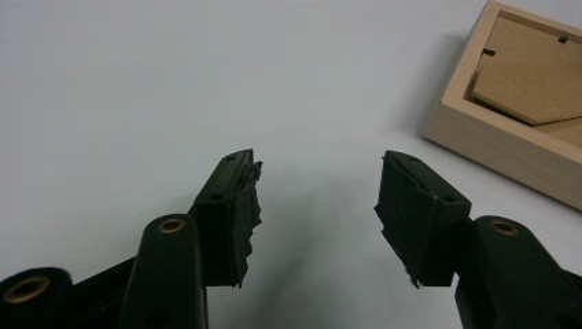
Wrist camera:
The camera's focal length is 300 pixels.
estimated 3D distance, the point at <69, 55> to the point at <433, 88>: 23.5 cm
estimated 3D distance, the point at <475, 74> to the point at <224, 261>: 16.4 cm
estimated 3D distance, the point at <301, 172> to the point at <272, 129>: 3.1 cm
